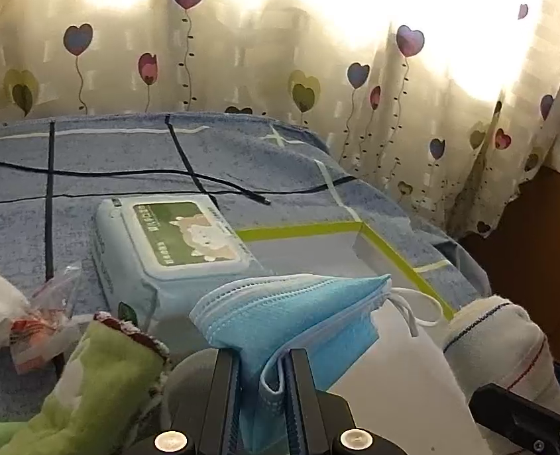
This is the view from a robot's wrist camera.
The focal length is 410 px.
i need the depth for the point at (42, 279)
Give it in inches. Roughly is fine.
Estimated at 11 in.
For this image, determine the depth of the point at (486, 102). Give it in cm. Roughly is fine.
Depth: 83 cm.
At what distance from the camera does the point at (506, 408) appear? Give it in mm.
It's about 137 mm away.
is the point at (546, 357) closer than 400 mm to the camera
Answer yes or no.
Yes.
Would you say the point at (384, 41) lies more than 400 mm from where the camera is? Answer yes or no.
Yes.
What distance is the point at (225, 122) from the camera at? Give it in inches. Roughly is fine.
The depth is 23 in.
